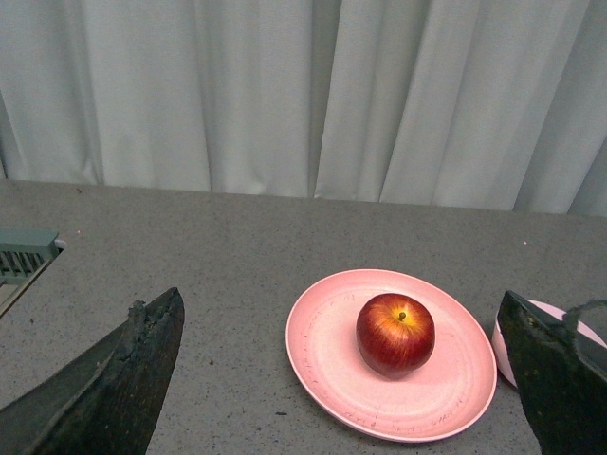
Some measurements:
Q1. The apple is on the left or the right of the end effector?
A1. right

Q2. How should I move — left/right, up/down — so the gripper aims at the plate @ column 446, row 395? Roughly is fine.
A2. 5 inches to the right / 11 inches down

Q3. How far forward must the end effector still travel before its fingertips draw even with the apple? Roughly is fine.
A3. approximately 8 inches

Q4. Estimate the vertical offset, in the gripper frame, from the end-effector axis to the apple. Roughly is fine.
A4. 8 inches down

Q5. Forward gap along the gripper's axis between gripper tips and the plate @ column 446, row 395? Roughly is fine.
A5. approximately 7 inches

